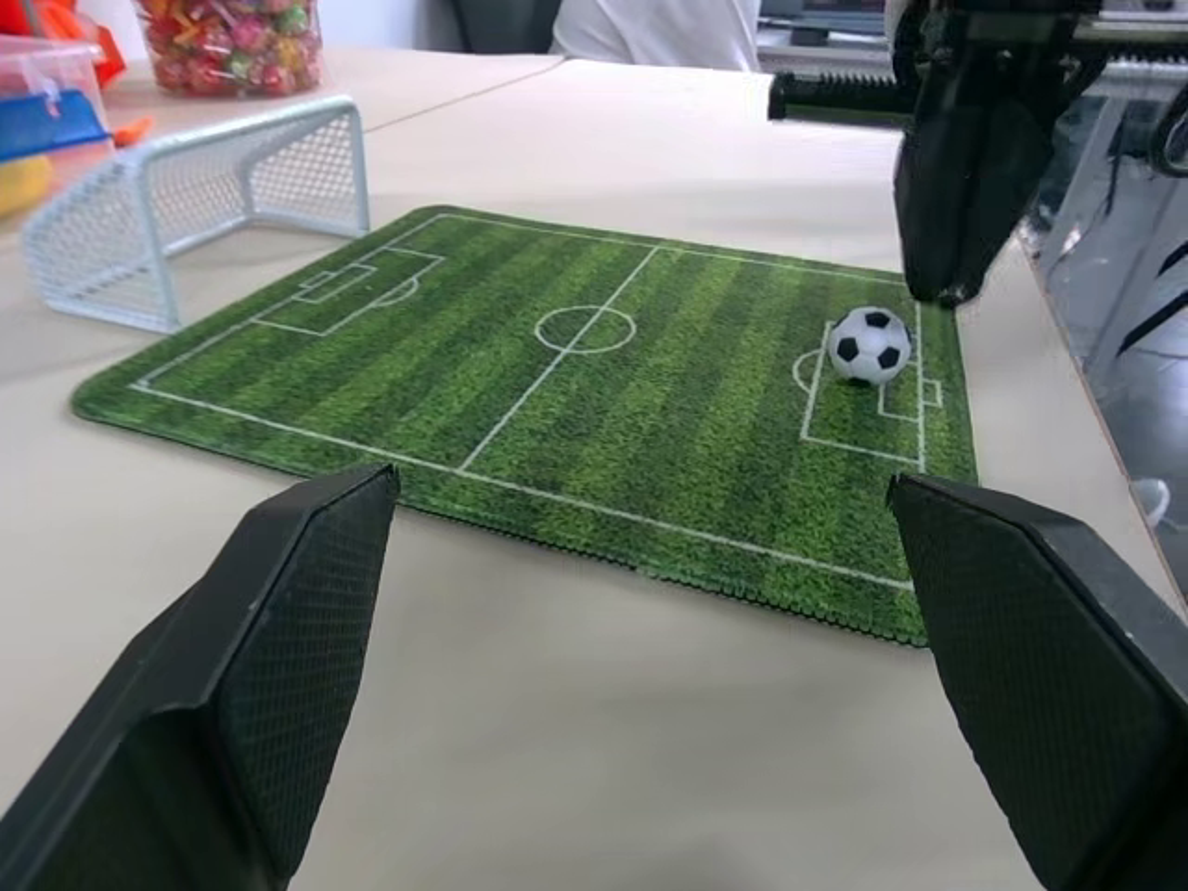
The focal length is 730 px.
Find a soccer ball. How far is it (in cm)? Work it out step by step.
Position in the image: (865, 344)
Edges: (830, 331), (909, 358)
Apparent span = √((909 - 830)² + (358 - 331)²) = 83 px
True span ≈ 2.3 cm
Distance = focal length × true span / apparent span = 730 × 2.3 / 83 = 20.2 cm
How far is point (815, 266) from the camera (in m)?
0.293
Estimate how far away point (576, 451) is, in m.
0.182
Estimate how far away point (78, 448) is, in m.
0.184
